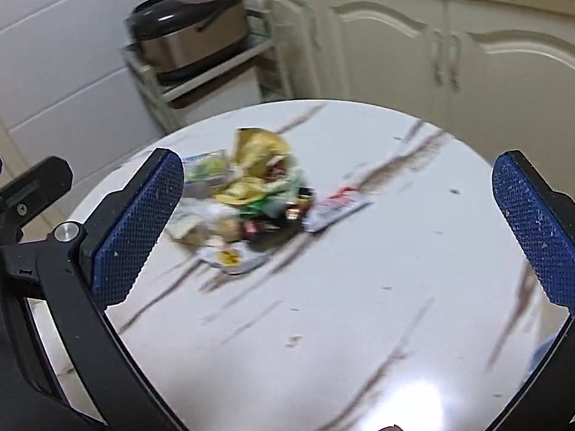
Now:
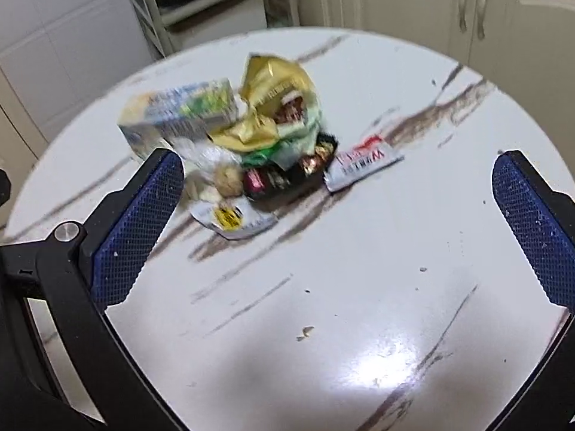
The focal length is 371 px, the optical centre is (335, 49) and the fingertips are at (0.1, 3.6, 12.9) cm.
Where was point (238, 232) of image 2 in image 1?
[238, 268]
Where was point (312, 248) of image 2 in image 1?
[298, 277]
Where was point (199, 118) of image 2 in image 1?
[203, 181]
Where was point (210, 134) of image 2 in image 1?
[212, 193]
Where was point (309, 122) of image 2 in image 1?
[291, 179]
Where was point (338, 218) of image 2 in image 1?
[319, 253]
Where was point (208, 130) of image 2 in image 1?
[210, 190]
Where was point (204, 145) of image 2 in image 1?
[207, 203]
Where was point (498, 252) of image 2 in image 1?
[451, 271]
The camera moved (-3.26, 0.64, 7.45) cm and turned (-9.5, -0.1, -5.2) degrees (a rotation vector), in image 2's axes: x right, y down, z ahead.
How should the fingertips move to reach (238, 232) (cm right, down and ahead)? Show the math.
In image 1: (238, 268)
Lens distortion: too large to triangulate
Depth ≈ 24.8 cm
Right of the camera ≈ -7.3 cm
Down from the camera ≈ 13.8 cm
From the fingertips = (right, down, depth) - fingertips = (-7.3, 13.8, 24.8) - (0.1, 3.6, 12.9) = (-7.4, 10.2, 11.9) cm
Is that point where the fingertips would close? no
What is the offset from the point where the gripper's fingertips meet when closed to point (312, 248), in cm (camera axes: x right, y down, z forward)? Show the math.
In image 1: (298, 277)
Lens distortion: too large to triangulate
Depth ≈ 24.1 cm
Right of the camera ≈ -1.7 cm
Down from the camera ≈ 14.5 cm
From the fingertips = (right, down, depth) - fingertips = (-1.7, 14.5, 24.1) - (0.1, 3.6, 12.9) = (-1.8, 10.9, 11.2) cm
Is that point where the fingertips would close? no
